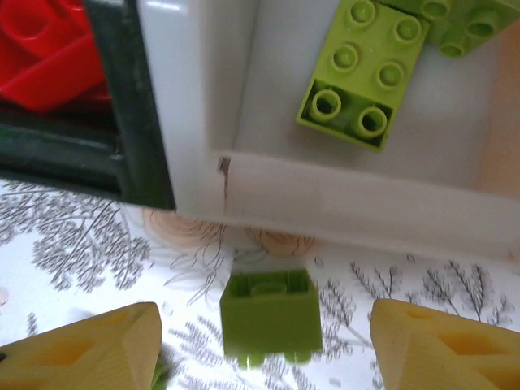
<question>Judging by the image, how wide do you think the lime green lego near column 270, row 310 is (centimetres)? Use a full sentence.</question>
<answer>The true width of the lime green lego near column 270, row 310 is 3.1 cm.</answer>
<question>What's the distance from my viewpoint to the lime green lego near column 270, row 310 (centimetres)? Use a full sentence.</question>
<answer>The z-distance from the camera to the lime green lego near column 270, row 310 is 10.0 cm.</answer>
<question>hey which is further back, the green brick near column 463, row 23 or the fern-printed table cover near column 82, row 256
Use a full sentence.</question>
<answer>Of the green brick near column 463, row 23 and the fern-printed table cover near column 82, row 256, the more remote from the camera is the fern-printed table cover.</answer>
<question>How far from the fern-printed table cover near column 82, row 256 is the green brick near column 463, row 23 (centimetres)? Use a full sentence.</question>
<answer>The vector from the green brick near column 463, row 23 to the fern-printed table cover near column 82, row 256 has a length of 16.7 cm.</answer>
